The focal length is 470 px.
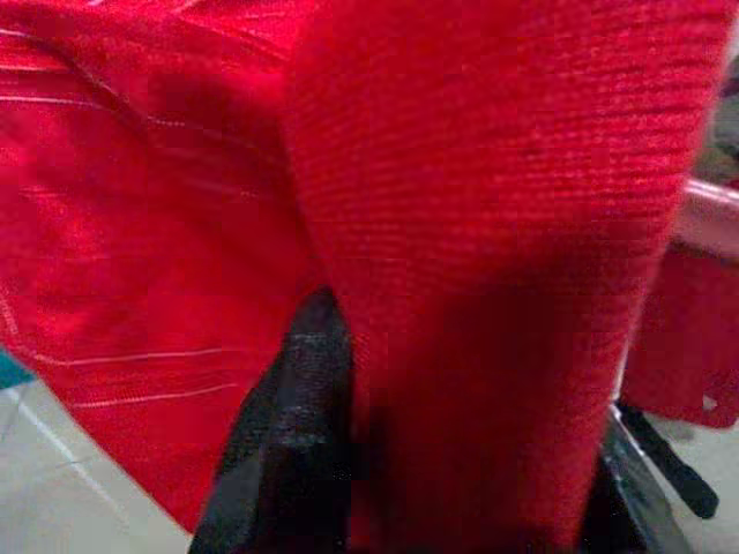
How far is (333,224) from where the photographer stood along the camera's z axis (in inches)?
2.68

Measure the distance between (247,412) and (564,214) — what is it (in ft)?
0.16

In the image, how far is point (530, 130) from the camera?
5.2 centimetres

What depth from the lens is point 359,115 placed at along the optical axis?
0.06 metres

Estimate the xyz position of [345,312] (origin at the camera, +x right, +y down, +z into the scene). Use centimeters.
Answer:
(-0.5, 0.5, 7.2)

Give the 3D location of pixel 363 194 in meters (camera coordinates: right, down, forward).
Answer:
(-0.002, -0.011, 0.061)

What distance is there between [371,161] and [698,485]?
1.00m

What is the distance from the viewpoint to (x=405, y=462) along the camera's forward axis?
0.215 feet

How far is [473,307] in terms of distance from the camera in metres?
0.06

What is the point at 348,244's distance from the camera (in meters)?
0.07

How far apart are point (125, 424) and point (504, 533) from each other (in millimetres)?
86

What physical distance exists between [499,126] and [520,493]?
0.147ft

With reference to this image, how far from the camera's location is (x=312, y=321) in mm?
72

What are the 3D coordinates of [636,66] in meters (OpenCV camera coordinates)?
(0.028, -0.023, 0.050)

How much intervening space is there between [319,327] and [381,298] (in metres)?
0.01

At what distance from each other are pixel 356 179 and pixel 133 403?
8.0 cm

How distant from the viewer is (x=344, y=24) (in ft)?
0.20

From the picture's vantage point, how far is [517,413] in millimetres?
56
